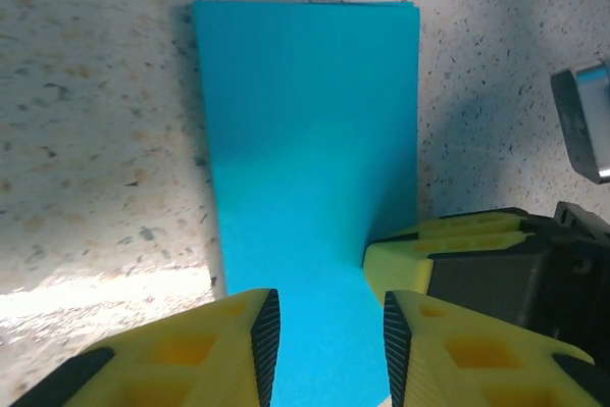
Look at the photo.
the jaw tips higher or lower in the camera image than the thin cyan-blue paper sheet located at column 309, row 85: lower
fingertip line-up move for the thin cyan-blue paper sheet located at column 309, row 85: left: 1 centimetre, up: 3 centimetres
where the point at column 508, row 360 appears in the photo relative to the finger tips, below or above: below
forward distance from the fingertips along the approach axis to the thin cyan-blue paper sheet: 7 centimetres
